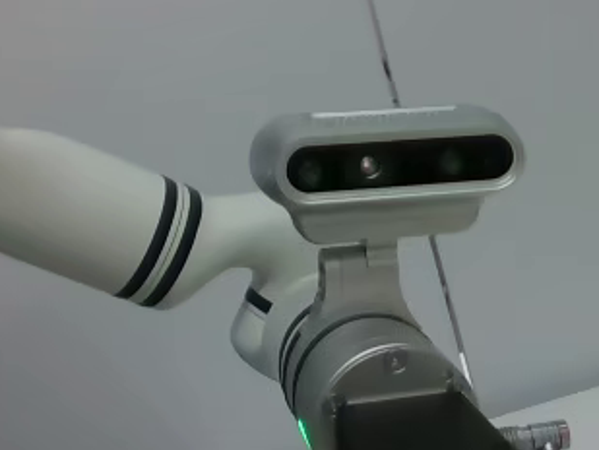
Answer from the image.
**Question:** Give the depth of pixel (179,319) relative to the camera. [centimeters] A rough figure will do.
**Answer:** ~86 cm

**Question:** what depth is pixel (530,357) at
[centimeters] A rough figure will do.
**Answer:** ~89 cm

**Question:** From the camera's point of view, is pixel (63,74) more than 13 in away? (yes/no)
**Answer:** Yes

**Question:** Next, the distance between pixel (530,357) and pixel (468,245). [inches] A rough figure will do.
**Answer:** ~4 in

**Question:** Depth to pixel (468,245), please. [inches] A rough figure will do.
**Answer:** ~34 in

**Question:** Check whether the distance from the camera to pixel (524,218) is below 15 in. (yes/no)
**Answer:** No

